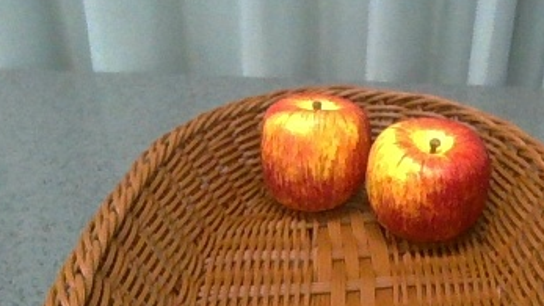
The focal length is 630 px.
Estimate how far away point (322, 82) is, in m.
0.705
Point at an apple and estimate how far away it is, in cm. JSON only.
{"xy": [428, 163], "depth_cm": 33.3}
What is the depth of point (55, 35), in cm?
70.9
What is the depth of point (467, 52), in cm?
67.1
